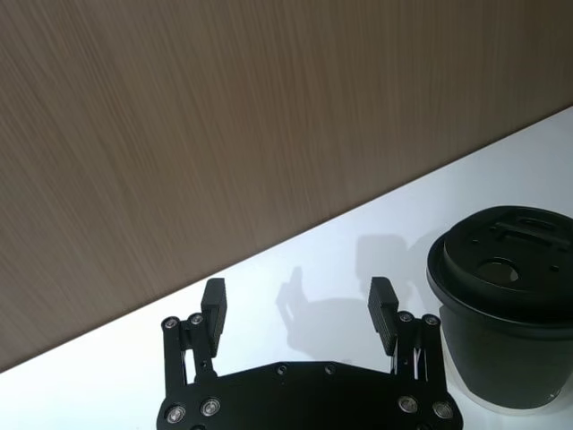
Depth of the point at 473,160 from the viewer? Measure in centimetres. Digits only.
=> 49.7
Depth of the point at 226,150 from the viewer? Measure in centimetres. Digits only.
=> 35.6
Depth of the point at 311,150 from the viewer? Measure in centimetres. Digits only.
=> 40.1
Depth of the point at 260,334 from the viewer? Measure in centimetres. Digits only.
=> 31.0
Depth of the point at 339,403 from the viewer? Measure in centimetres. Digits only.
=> 11.1
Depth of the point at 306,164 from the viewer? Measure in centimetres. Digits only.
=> 40.6
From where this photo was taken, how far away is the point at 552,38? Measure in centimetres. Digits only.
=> 51.1
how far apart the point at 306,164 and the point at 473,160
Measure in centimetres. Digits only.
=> 25.9
